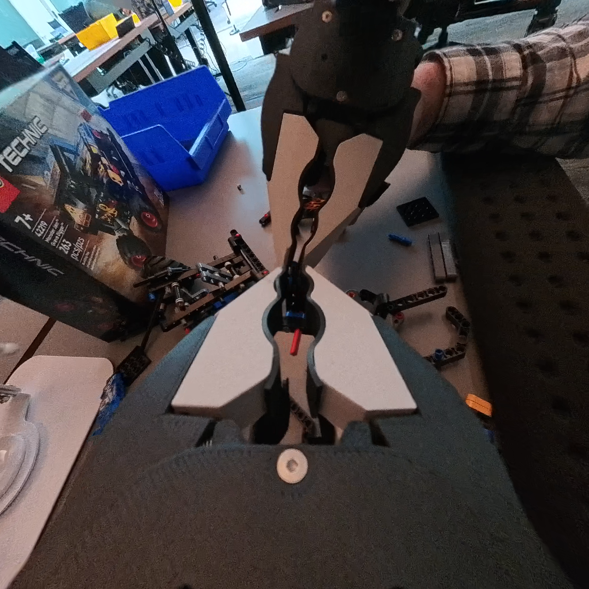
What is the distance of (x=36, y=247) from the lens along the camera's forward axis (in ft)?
0.625

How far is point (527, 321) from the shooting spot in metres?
0.166

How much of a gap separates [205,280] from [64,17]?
159.26 inches

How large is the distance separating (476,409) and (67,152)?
1.371ft

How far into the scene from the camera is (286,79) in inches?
5.79

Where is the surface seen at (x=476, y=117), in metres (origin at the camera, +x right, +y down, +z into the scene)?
(0.160, -0.155, 0.218)

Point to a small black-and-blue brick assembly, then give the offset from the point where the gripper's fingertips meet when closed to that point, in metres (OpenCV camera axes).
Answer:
(294, 313), offset (0.000, 0.027, -0.001)

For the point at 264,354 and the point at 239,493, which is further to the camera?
the point at 264,354

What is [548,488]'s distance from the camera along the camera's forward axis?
0.412 ft

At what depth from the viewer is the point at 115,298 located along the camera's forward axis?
250 millimetres

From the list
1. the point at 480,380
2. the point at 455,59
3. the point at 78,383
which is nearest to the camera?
the point at 480,380

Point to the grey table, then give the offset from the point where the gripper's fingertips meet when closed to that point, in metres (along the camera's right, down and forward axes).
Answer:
(204, 207), offset (-0.144, -0.123, 0.242)

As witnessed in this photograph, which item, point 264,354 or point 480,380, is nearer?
point 264,354

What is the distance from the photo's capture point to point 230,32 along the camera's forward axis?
3628 millimetres

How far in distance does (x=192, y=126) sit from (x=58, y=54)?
477.9cm

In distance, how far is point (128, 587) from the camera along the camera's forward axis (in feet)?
0.118

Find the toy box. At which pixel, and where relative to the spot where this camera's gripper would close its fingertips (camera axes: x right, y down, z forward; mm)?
[70, 197], offset (-209, -75, 79)

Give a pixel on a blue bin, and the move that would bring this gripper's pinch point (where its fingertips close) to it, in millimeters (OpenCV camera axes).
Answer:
[178,127], offset (-251, -346, 385)

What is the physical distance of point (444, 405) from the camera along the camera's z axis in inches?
2.52

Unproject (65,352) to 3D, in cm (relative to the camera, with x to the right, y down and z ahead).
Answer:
(-28.7, 7.3, 31.0)

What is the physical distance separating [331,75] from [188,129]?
521mm

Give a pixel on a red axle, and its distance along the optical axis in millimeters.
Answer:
(295, 342), 143 millimeters

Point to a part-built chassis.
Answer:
[204,286]
